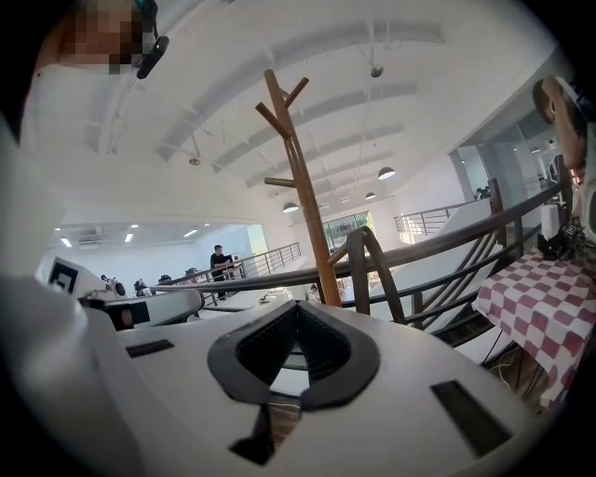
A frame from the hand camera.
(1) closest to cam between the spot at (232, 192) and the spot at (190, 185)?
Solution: The spot at (190, 185)
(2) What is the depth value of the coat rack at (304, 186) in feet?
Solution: 0.9 feet
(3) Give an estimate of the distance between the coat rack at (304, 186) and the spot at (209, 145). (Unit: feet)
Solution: 11.7 feet
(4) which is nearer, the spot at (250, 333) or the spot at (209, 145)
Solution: The spot at (250, 333)
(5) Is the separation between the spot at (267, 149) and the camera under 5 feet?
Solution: No
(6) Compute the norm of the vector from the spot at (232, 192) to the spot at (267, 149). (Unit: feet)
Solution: 6.2 feet
